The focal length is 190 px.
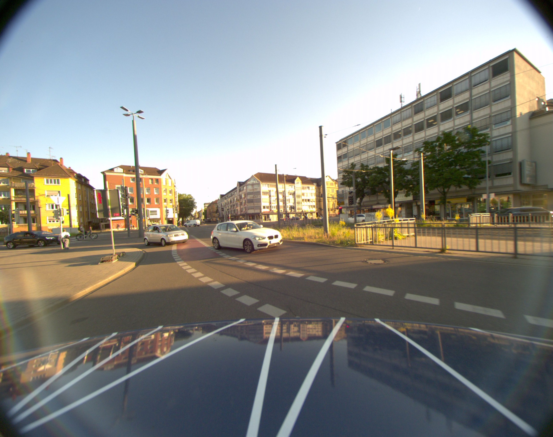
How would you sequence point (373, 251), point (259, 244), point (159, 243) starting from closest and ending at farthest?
1. point (373, 251)
2. point (259, 244)
3. point (159, 243)

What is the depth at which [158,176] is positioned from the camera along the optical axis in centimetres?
6363

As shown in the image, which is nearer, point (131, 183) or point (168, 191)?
point (131, 183)

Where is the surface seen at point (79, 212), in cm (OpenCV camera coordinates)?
(-5696, -233, 5589)

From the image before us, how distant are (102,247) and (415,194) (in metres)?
36.2

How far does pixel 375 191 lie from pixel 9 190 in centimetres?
8538

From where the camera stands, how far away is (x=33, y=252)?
47.8 ft

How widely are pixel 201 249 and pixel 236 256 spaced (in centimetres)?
377

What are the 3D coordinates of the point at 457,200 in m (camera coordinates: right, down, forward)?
(24.67, -2.74, 26.59)

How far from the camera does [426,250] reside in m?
6.37

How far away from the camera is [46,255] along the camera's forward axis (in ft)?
43.2

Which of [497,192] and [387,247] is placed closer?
[387,247]

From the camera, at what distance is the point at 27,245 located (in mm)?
17488

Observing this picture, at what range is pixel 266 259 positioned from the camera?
7.49m

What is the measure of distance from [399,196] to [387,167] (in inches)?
264

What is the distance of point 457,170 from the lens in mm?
24966

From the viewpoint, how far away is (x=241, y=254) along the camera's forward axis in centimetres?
908

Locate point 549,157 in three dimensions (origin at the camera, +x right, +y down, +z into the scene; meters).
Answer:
(32.67, -7.58, 23.36)

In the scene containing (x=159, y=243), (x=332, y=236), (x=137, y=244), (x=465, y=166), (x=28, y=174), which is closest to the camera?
(x=332, y=236)

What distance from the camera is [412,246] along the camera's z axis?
25.2ft

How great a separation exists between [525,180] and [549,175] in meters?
1.83

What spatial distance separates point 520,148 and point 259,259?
115 feet

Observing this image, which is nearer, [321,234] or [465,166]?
[321,234]
